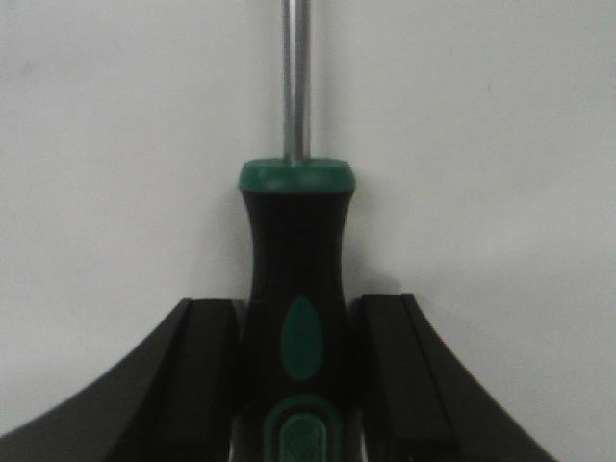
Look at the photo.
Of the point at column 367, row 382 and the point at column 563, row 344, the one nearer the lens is the point at column 367, row 382.
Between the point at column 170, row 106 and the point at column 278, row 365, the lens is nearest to the point at column 278, row 365.
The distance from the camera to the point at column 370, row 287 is 13 cm.
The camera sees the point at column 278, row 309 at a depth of 10 cm.
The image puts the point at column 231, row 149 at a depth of 12 cm.
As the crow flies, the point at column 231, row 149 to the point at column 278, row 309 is 4 cm.
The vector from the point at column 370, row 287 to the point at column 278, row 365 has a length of 4 cm.
